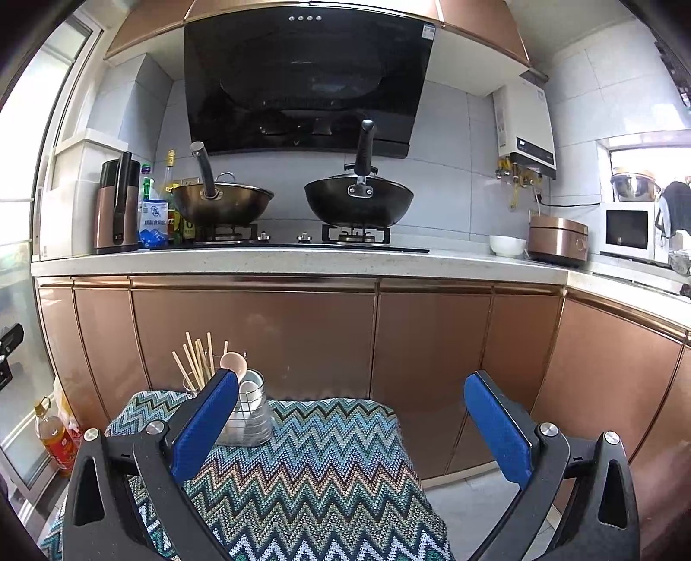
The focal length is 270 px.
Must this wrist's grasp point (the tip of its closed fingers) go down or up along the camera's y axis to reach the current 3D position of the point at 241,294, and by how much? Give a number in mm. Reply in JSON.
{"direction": "up", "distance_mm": 36}

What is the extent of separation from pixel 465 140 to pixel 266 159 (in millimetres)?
915

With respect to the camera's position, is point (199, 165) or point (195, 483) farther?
point (199, 165)

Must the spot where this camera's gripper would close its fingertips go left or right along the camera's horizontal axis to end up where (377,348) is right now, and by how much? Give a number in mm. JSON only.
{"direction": "right", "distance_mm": 55}

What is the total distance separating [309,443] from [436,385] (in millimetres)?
352

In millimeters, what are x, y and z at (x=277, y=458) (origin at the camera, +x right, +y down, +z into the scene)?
(-129, 285, 385)

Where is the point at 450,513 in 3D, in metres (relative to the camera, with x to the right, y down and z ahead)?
(0.327, 0.728, 0.613)

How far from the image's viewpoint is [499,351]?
0.629m

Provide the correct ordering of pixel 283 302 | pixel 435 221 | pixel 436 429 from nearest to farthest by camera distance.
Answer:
pixel 283 302 → pixel 436 429 → pixel 435 221

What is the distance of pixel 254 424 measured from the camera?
39.7 cm

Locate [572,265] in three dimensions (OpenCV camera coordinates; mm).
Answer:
(1010, -130, 903)

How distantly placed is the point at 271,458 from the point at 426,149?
122.4 cm

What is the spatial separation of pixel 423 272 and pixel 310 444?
40.1cm

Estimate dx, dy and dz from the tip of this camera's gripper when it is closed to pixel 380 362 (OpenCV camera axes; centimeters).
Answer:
(6.4, 11.7, 45.0)

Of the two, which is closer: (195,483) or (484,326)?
(195,483)

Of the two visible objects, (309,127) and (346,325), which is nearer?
(346,325)

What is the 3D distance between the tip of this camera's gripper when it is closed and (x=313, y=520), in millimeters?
317

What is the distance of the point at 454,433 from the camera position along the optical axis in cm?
67.6

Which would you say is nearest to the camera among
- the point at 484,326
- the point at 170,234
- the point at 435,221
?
the point at 484,326

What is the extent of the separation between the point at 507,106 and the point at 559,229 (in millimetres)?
645

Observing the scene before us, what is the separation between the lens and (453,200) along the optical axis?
109.7 centimetres

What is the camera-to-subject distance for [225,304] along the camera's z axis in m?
0.499

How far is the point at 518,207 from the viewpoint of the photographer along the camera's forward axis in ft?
3.759

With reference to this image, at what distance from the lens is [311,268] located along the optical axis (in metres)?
0.500

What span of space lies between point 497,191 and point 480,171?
131mm

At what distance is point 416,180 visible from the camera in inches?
41.62

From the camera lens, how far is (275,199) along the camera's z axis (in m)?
1.006
